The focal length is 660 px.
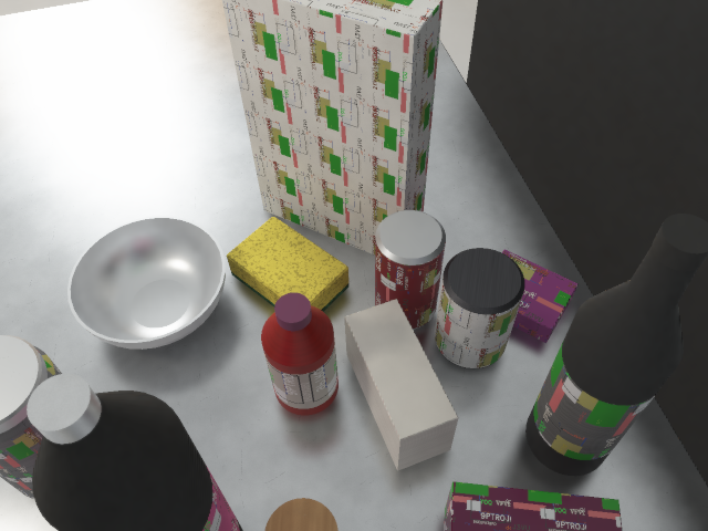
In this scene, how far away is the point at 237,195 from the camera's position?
2.687 feet

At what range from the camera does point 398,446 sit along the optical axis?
0.564m

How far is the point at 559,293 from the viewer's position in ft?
2.257

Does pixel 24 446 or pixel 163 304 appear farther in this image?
pixel 163 304

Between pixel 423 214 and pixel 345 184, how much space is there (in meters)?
0.098

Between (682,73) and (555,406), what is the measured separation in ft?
1.577

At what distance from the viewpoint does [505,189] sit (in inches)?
32.05

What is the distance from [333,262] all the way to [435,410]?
8.37 inches

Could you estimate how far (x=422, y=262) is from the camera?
0.603m

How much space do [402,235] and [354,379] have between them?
15.7 centimetres

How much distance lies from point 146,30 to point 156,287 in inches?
19.76

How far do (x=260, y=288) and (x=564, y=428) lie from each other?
33.7 cm

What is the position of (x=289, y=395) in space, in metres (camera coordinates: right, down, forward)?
(-0.060, 0.120, 0.613)

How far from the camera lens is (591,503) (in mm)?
516

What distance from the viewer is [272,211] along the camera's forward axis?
31.28 inches

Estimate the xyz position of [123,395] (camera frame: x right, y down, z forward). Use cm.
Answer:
(-13.1, 7.4, 37.5)

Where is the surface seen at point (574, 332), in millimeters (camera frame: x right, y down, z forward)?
(159, 48, 477)

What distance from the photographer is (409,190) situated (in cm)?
66.5

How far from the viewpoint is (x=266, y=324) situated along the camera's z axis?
58.3cm
